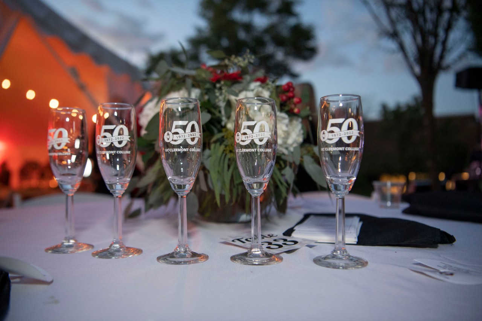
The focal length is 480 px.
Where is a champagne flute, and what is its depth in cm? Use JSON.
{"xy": [340, 165], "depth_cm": 57.8}
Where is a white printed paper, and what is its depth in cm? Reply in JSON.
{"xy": [271, 242], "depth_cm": 66.4}
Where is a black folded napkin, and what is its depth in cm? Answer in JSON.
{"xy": [392, 232], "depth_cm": 64.5}
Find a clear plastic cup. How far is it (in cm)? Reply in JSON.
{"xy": [388, 192], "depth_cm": 101.2}
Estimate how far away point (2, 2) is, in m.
1.256
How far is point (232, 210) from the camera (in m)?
0.792
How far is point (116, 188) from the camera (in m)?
0.655
